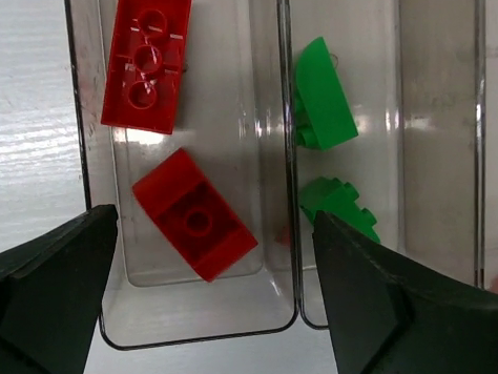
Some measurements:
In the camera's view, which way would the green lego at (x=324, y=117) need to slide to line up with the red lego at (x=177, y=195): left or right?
left
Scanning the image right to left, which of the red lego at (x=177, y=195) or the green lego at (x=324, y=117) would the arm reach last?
the red lego
